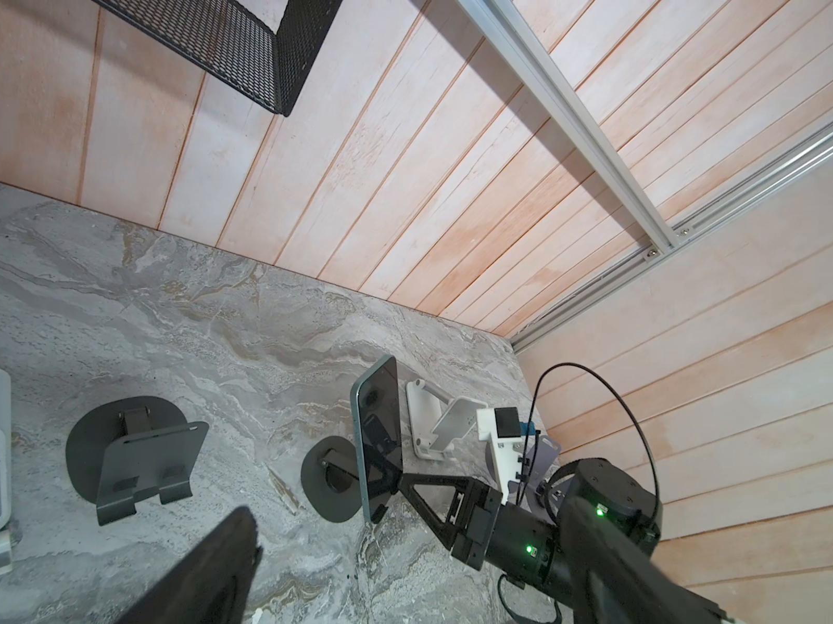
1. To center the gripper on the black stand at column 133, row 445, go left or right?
Left, judging by the image.
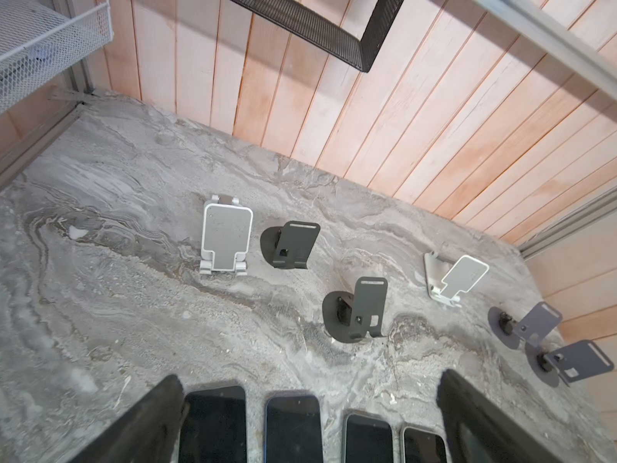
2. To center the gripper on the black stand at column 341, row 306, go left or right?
Right, judging by the image.
